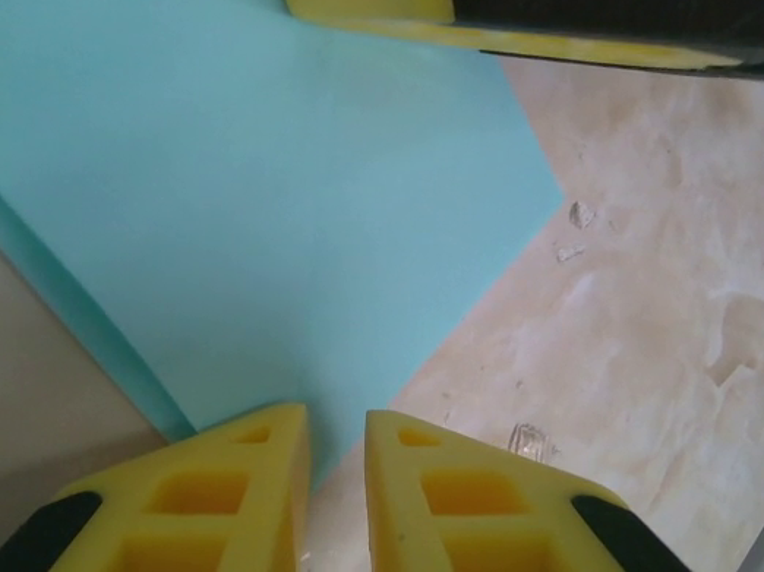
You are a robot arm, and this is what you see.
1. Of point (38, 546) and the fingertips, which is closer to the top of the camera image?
the fingertips
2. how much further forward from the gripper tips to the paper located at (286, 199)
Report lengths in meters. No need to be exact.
approx. 0.02 m
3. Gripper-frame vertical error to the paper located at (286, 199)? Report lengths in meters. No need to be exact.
up by 0.03 m
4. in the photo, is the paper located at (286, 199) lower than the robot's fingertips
no
